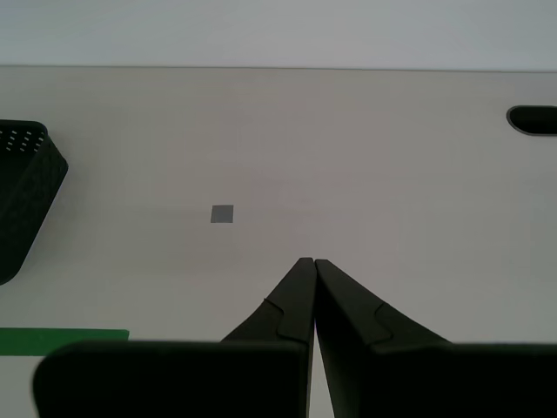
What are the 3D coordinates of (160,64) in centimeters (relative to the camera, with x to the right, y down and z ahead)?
(-19.5, -23.0, 52.8)

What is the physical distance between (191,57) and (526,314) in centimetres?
54.8

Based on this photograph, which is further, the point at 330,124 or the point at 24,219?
the point at 330,124

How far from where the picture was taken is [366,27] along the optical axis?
1.565ft

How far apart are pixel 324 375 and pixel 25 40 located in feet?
2.009

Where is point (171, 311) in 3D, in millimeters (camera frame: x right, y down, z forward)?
(-114, 102, 341)

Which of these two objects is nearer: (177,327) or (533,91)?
(177,327)

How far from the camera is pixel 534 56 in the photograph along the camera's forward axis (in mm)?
511

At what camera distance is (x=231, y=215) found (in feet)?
1.314

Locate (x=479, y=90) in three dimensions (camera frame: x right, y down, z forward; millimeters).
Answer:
(301, -185, 512)

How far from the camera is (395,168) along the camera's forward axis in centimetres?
43.5

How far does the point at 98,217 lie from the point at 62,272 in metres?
0.072

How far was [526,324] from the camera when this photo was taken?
0.331 meters

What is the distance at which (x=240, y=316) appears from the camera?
34.0cm

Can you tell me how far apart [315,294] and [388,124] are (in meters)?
0.443

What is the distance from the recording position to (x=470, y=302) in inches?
13.47

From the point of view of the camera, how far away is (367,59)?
519 mm

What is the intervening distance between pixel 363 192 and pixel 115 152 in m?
0.326

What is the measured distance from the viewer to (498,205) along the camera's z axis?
1.325 ft

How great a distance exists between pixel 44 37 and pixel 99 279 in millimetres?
388
